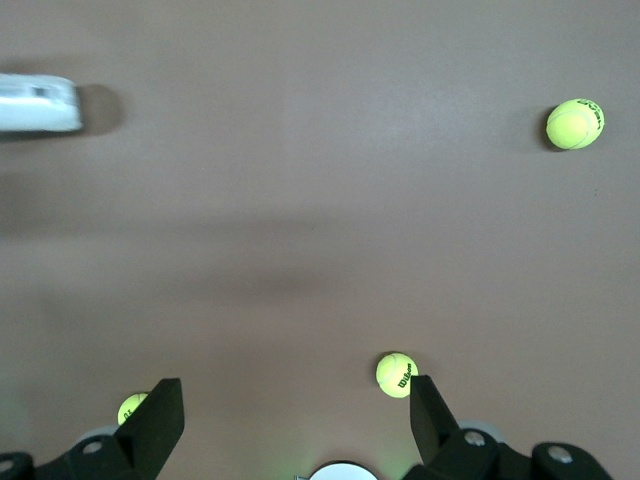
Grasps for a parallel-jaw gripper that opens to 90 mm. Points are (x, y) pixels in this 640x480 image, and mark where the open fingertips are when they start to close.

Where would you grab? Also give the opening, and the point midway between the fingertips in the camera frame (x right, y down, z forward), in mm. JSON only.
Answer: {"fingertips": [[377, 388], [413, 354]], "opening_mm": 85, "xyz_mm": [120, 214, 634]}

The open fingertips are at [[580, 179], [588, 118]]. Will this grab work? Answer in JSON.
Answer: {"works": false, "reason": "finger_hits_object"}

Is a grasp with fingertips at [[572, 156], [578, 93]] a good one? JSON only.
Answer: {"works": true}

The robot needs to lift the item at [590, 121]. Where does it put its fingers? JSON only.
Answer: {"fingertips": [[570, 92], [571, 156]]}

